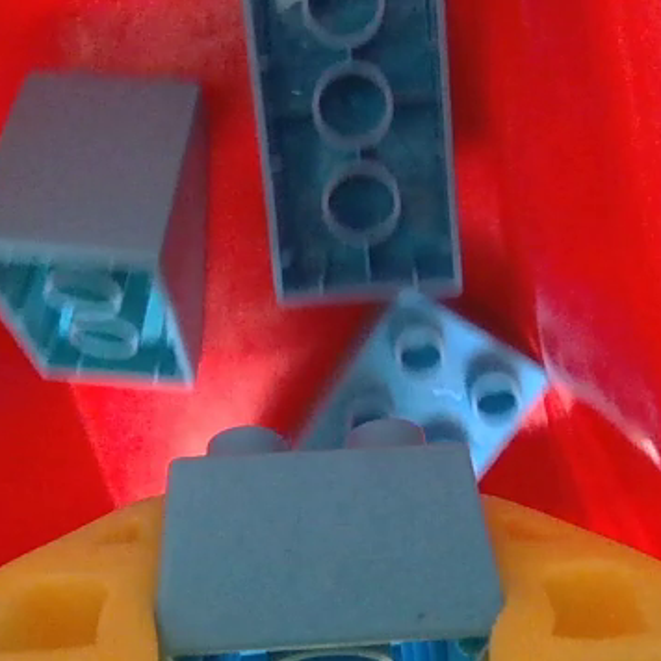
if the gripper shifts left, is it moving toward the tall brick at (91,216)?

yes

Is the small brick at (427,375) located right or left of the gripper in the camera view?

right

For the tall brick at (91,216) to end up at the long brick at (346,114), does it shift right or left?

right

Direction in the image for moving the tall brick at (91,216) to the held brick at (325,570)? Answer up or down.

down

Judging by the image, which way, down or up, should the small brick at (427,375) go to reach the tall brick at (91,216)?

up

